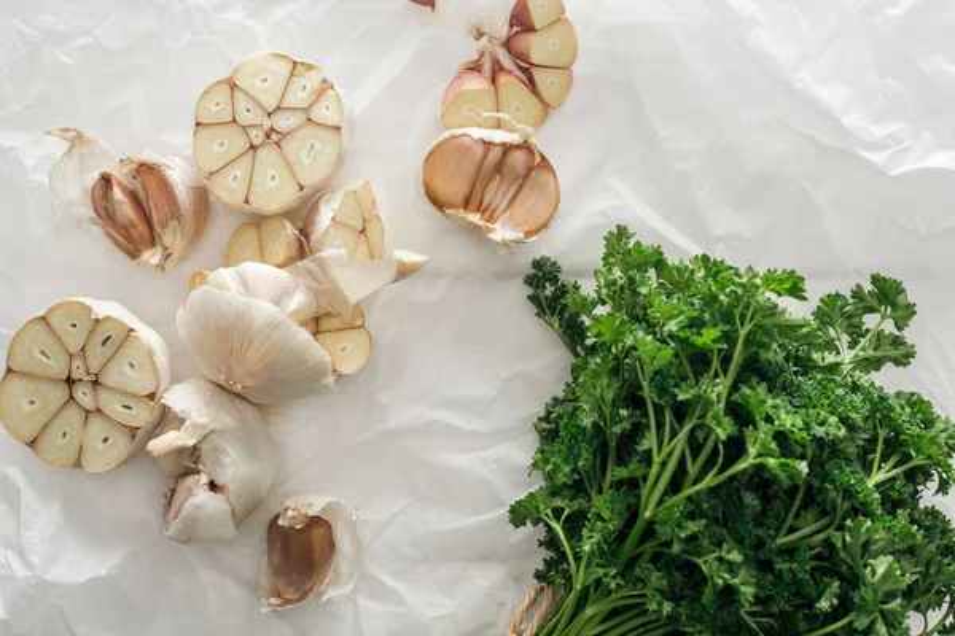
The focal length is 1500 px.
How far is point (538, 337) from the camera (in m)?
0.508
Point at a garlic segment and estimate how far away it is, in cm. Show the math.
Position in the image: (269, 134)
Edge pixels: (233, 207), (304, 62)
Size in pixels = √((304 - 233)² + (207 - 62)²) = 161 px
Physical size ≈ 5.2 cm
Depth = focal length × physical size / size in pixels = 1500 × 5.2 / 161 = 48.4 cm
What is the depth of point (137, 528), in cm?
49.4
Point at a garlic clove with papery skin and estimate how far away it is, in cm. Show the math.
Position in the image: (212, 461)
Edge pixels: (212, 383), (212, 539)
Size in pixels = 539 - 383 = 156 px
Physical size ≈ 5.0 cm
Depth = focal length × physical size / size in pixels = 1500 × 5.0 / 156 = 48.1 cm
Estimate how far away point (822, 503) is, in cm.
43.3
